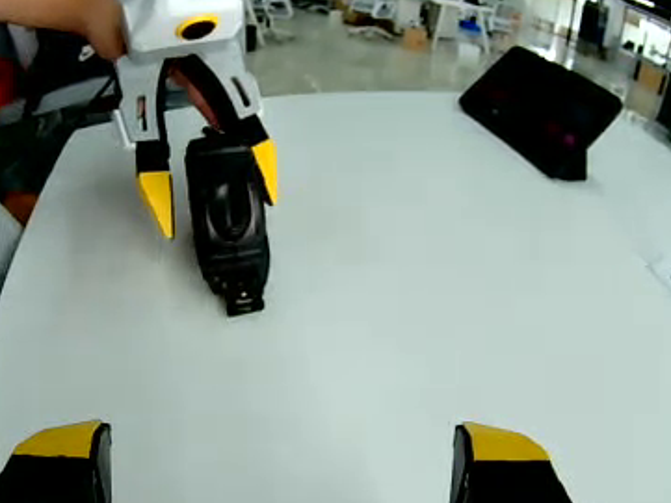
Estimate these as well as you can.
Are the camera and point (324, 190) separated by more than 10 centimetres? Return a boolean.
True

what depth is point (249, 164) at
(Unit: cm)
22.9 centimetres

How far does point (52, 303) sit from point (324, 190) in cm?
24.7 centimetres

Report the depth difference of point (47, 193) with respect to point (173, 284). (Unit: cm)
6.8 centimetres

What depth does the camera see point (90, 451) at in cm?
7.0 centimetres

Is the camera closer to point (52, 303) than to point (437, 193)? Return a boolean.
True

